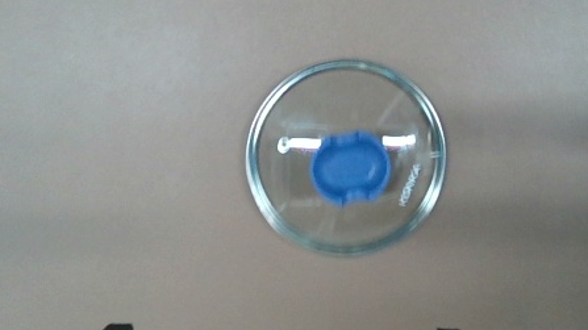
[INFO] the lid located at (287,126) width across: 176 millimetres
